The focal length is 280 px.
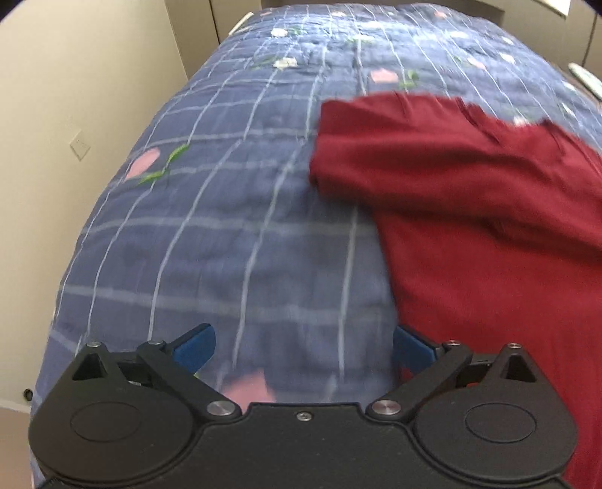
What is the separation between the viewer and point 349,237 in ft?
0.660

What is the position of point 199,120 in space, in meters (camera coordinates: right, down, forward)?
(-0.129, -0.171, 0.299)

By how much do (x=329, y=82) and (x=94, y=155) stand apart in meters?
1.046

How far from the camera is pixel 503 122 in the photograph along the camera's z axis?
0.279m

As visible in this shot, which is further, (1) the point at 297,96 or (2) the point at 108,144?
(2) the point at 108,144

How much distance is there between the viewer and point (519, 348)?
3.12 inches

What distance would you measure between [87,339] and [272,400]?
0.160m

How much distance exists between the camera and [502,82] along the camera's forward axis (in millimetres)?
356

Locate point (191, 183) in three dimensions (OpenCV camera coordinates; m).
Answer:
(-0.104, -0.070, 0.239)

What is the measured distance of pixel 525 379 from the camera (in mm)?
68

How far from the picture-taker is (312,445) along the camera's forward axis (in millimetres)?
49

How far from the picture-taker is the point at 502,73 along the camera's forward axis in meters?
0.376

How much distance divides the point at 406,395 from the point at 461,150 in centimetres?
21.7

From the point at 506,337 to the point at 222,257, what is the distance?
206 millimetres

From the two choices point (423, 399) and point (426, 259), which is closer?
point (423, 399)

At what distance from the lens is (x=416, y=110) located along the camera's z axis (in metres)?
0.271

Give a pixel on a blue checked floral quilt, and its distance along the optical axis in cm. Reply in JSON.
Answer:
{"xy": [233, 233], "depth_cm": 20.7}

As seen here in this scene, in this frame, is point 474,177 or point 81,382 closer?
point 81,382

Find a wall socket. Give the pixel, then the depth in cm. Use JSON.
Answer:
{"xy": [79, 147], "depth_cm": 75.9}
